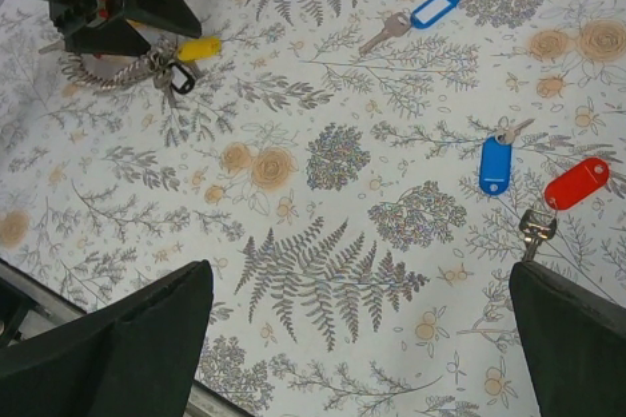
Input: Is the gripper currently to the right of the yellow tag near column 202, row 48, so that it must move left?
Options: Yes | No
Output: Yes
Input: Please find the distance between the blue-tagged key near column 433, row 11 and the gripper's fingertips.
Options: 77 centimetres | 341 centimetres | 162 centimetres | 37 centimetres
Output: 37 centimetres
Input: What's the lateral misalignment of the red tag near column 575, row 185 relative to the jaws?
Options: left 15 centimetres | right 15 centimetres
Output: right 15 centimetres
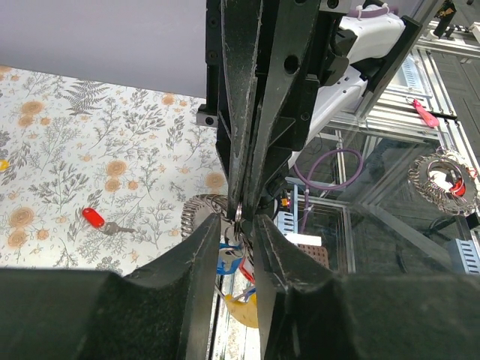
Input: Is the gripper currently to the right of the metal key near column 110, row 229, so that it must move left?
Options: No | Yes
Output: Yes
